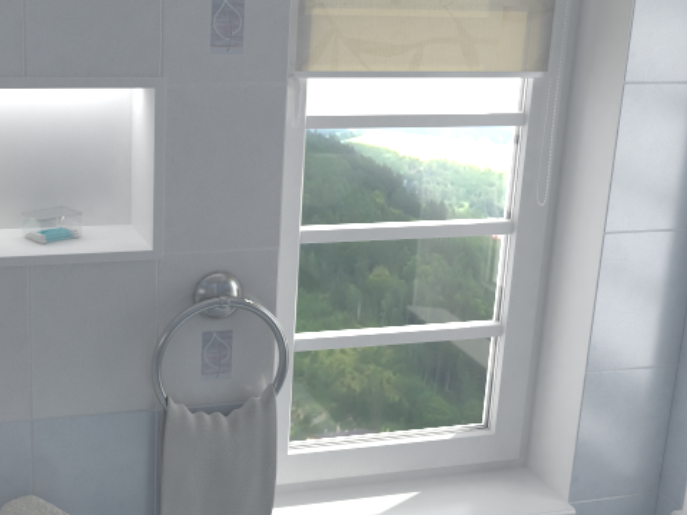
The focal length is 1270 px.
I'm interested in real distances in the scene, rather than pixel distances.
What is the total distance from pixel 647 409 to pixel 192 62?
55.1 inches

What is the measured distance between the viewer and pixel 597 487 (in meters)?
3.05

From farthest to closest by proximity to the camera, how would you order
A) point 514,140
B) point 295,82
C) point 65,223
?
point 514,140, point 295,82, point 65,223

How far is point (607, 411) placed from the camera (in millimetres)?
2999

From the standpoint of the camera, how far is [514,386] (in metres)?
3.11

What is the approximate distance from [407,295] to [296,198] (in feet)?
1.24

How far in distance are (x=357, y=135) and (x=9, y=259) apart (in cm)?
83

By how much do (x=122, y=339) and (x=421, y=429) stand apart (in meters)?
0.88

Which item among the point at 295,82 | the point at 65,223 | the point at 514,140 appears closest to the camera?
the point at 65,223

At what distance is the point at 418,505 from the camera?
9.73 ft

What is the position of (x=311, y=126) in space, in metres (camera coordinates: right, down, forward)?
(-0.07, -0.28, 2.74)

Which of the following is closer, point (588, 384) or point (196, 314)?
point (196, 314)

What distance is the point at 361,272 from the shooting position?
289cm

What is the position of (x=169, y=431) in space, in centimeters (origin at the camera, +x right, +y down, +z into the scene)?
(-35, 35, 252)

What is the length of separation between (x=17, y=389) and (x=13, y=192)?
0.40m

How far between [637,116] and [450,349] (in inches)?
27.2

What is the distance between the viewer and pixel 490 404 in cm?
312

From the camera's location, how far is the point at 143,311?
2.51 m

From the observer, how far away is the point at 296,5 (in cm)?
265

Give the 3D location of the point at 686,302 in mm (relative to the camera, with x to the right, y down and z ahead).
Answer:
(796, 106, 2992)

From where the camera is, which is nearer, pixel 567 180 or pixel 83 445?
pixel 83 445

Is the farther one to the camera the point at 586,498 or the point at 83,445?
the point at 586,498

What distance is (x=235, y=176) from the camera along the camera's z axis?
8.20 ft
